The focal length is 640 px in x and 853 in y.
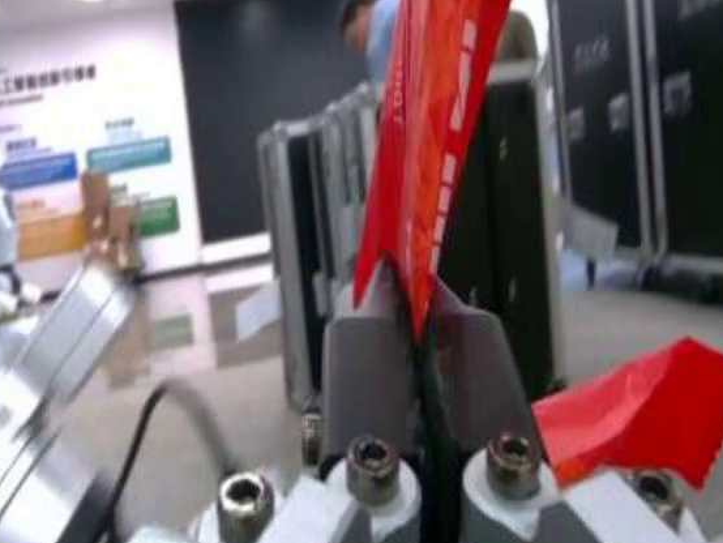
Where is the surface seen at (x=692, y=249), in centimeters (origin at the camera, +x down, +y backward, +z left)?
(-6.1, -251.7, -129.8)

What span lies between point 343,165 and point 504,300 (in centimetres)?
50.0

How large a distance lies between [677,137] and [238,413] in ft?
6.067

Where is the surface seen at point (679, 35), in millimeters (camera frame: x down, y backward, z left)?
(-664, -2427, -1194)

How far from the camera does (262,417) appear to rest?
2106mm

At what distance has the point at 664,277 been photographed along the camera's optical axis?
9.503 ft

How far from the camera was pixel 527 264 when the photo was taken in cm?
159.9

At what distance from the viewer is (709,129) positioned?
236.1 centimetres

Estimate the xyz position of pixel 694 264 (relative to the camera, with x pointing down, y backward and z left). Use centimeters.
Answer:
(-1.9, -251.1, -130.6)

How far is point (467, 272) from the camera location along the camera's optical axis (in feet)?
5.186

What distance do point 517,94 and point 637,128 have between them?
1375 mm

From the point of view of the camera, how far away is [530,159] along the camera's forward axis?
157.7 centimetres

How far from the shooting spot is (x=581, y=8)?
9.774 feet

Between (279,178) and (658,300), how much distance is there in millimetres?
1718

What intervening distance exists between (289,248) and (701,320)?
1556mm

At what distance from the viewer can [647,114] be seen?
2.620m

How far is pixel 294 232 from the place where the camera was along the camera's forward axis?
6.573 ft
